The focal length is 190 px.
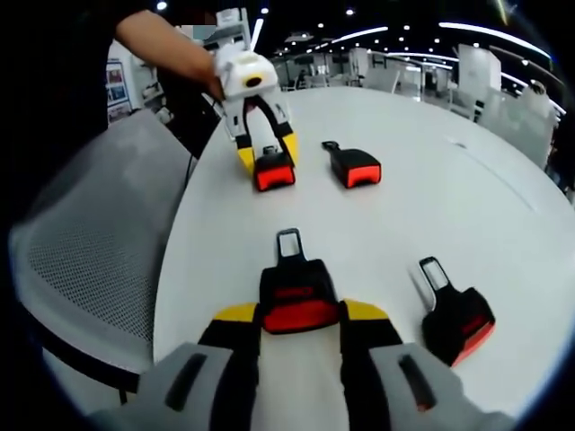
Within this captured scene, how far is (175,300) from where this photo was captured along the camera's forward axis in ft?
0.458

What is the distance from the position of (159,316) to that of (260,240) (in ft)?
0.422

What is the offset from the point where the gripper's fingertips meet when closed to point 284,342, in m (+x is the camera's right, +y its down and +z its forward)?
(-0.010, 0.022, -0.015)

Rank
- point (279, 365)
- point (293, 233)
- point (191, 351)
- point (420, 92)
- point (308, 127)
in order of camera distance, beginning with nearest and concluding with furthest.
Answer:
point (191, 351) < point (279, 365) < point (293, 233) < point (308, 127) < point (420, 92)

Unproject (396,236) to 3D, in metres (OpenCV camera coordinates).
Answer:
(0.100, 0.016, 0.164)

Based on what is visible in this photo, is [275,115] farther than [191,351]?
Yes

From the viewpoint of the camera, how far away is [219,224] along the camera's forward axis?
0.687 ft

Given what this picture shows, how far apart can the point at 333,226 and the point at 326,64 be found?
6.675 meters

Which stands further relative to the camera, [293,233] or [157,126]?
[157,126]

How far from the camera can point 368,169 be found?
0.668ft

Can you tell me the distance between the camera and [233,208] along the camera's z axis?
22.6 cm

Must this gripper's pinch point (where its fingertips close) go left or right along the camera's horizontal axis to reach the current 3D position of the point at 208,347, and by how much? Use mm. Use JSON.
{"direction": "left", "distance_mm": 38}

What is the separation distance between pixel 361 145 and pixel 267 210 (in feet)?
0.771

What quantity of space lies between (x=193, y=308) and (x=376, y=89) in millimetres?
1774

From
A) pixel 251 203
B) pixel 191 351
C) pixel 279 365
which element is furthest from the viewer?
pixel 251 203

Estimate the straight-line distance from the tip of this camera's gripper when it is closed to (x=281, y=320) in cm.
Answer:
2.7

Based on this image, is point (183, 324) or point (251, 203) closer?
point (183, 324)

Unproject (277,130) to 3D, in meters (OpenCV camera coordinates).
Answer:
(-0.023, -0.134, 0.261)

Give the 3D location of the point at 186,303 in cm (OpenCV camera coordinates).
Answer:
(-9.4, 7.3, 13.7)

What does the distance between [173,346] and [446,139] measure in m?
0.640

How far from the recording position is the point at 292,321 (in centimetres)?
10.1

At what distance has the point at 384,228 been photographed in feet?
0.566

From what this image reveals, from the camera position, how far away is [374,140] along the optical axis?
0.342 metres

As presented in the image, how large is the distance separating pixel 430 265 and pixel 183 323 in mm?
216

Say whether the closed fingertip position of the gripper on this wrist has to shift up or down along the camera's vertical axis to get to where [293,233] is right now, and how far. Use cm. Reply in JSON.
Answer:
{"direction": "up", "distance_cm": 4.9}

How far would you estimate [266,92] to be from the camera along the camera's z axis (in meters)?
0.231

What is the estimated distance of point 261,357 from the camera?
10.3cm
